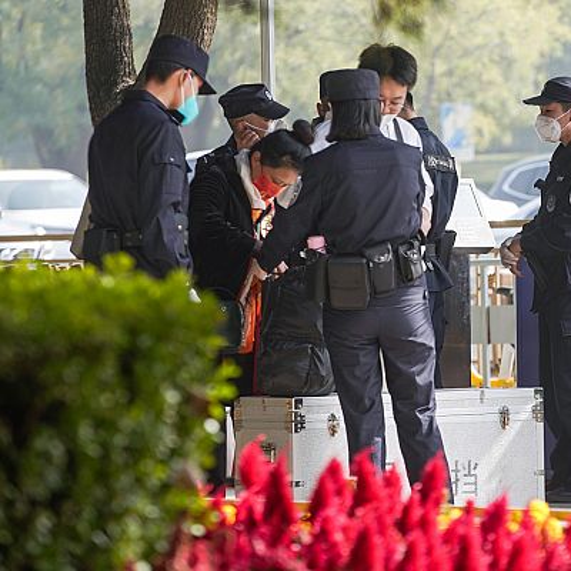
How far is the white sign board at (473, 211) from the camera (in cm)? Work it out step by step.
Endpoints: (460, 178), (487, 253)
Actual size ~ 38.6 cm
Size in the image = sqrt((487 - 460)**2 + (253 - 178)**2) = 80 px
Focal length ~ 4120 px
Depth = focal length * actual size / size in the image = 4120 * 38.6 / 80 = 1987.9 cm
